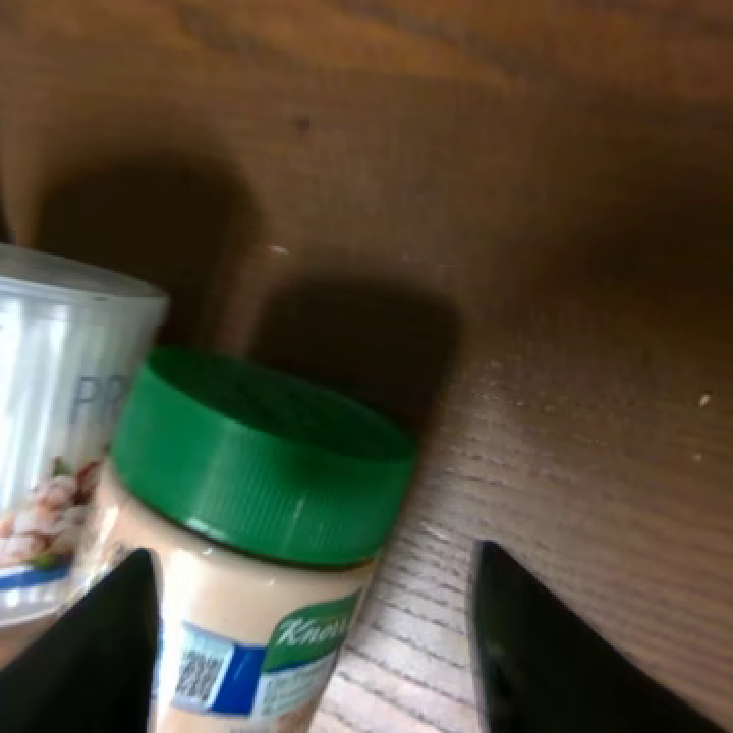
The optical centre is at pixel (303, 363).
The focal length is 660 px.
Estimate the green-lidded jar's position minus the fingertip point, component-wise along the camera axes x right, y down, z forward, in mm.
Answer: (-9, -12, 27)
